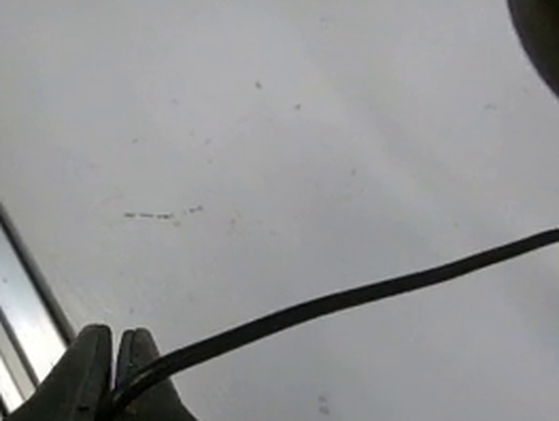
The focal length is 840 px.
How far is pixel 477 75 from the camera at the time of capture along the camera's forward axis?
51.2 centimetres

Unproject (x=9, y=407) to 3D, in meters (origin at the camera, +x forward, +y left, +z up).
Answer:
(0.360, 0.121, -0.089)

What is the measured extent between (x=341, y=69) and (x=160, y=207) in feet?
0.470

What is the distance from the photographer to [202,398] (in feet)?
1.230

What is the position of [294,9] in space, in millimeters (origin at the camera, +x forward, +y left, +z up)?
(518, -8, 122)

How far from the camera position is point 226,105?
470mm

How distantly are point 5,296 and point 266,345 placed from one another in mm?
128

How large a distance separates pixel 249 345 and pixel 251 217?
7.1 cm

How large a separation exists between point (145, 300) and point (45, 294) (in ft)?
0.160

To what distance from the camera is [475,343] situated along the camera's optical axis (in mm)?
414

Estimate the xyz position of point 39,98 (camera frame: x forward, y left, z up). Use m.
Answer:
(0.451, 0.133, 0.062)

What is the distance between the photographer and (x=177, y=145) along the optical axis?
1.473 ft

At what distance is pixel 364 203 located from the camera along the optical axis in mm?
448

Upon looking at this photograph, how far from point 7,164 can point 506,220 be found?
0.862 feet

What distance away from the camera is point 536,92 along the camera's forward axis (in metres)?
0.512

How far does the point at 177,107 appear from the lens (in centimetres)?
46.3

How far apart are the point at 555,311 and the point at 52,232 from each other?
25.1cm

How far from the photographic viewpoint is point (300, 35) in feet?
1.666
